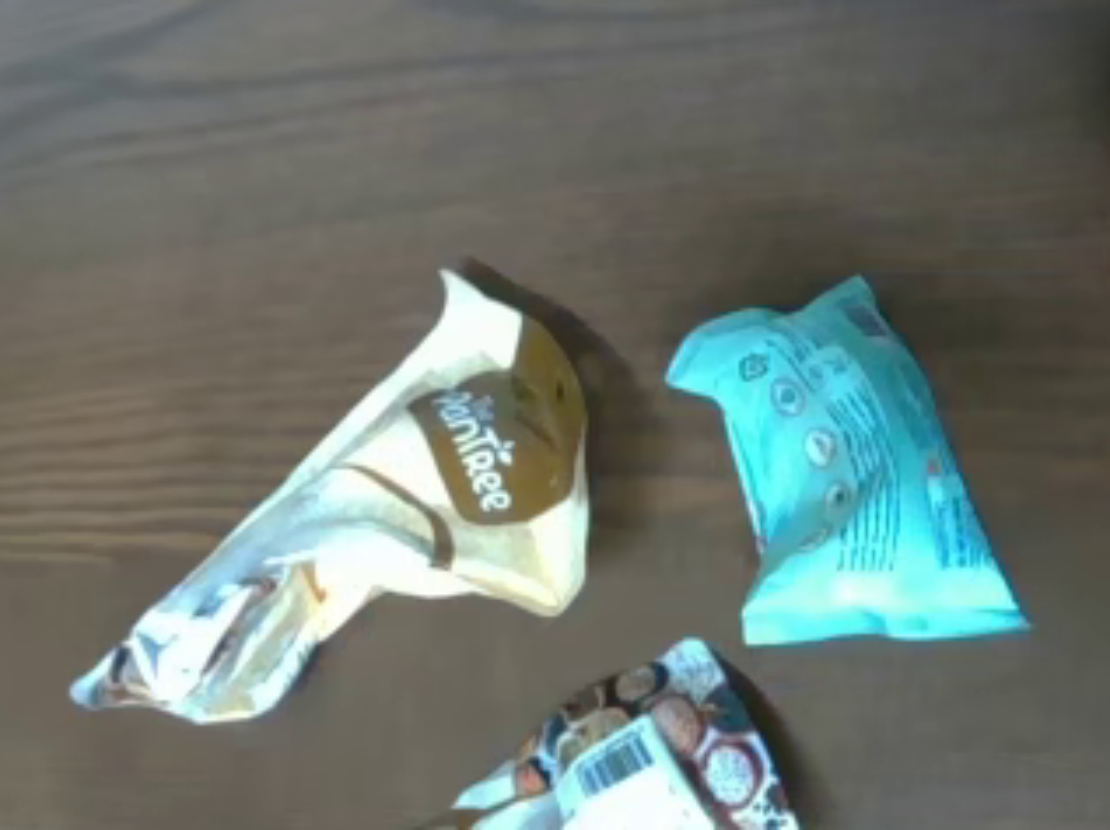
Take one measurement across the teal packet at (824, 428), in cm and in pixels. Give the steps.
Actual span ≈ 10.2 cm
Edge pixels: (790, 314), (887, 636)
Span in pixels = √((887 − 790)² + (636 − 314)²) = 336 px
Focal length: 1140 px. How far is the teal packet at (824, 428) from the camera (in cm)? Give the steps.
Distance = focal length × actual span ÷ span in pixels = 1140 × 10.2 ÷ 336 = 34.6 cm
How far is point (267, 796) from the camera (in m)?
0.419
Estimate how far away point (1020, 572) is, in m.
0.348
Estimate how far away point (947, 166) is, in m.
0.392
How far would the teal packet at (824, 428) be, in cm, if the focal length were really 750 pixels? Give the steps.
Distance = focal length × actual span ÷ span in pixels = 750 × 10.2 ÷ 336 = 22.8 cm
